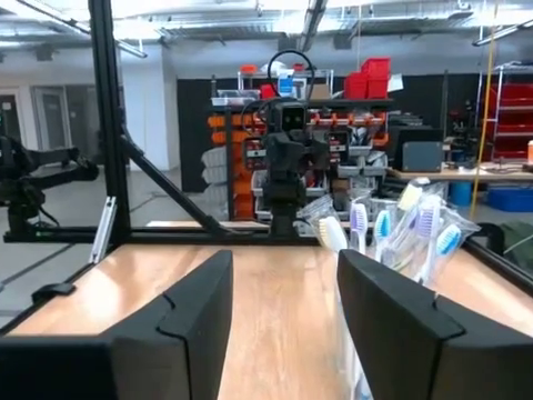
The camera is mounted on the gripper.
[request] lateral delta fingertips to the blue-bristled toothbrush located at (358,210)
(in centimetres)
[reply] Right: 9.8 centimetres
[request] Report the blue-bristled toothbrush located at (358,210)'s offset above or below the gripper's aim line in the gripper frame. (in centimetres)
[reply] Down: 8.1 centimetres
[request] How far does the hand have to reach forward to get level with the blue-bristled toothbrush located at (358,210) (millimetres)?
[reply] 242 millimetres
